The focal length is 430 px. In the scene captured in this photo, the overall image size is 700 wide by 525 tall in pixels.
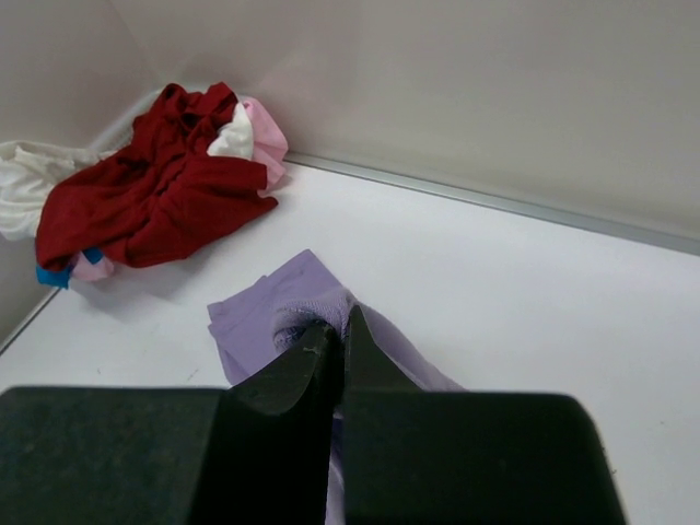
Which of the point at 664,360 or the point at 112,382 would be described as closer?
the point at 664,360

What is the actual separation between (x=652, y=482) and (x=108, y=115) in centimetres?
95.0

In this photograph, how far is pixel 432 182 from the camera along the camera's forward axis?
27.61 inches

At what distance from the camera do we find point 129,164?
2.431 feet

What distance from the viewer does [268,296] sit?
2.054 ft

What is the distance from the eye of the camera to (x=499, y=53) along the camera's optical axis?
484 mm

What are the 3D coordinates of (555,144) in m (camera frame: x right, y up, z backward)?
(0.253, 0.148, -0.552)

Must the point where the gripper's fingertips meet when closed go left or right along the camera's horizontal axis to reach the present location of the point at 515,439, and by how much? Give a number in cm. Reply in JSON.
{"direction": "right", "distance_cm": 1.7}

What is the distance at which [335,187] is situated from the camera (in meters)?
0.733

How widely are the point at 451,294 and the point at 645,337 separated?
233 mm

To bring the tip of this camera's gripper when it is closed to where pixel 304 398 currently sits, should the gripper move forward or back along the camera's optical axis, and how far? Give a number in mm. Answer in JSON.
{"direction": "back", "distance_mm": 76}

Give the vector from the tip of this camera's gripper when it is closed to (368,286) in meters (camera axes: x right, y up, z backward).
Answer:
(0.018, -0.018, -0.460)

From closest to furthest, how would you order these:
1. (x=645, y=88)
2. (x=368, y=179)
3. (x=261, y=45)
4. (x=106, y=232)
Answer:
(x=645, y=88)
(x=106, y=232)
(x=261, y=45)
(x=368, y=179)

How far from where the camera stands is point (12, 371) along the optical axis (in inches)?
24.78

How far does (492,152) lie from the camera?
60.8 cm

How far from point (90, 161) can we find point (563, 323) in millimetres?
747

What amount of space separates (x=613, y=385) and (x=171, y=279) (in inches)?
24.67

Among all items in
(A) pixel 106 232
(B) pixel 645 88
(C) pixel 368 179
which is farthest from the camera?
(C) pixel 368 179

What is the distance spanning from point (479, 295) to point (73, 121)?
2.345 feet

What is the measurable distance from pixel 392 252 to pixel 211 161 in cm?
30.4

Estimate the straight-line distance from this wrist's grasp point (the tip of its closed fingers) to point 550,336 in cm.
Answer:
45.0

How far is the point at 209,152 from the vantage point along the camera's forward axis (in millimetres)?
658

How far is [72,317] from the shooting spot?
0.668 meters

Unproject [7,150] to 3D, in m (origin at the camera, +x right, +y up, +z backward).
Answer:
(-0.496, 0.153, -0.597)

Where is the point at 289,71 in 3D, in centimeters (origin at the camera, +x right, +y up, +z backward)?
(-10.7, 28.6, -65.1)

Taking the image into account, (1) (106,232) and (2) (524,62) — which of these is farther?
(1) (106,232)
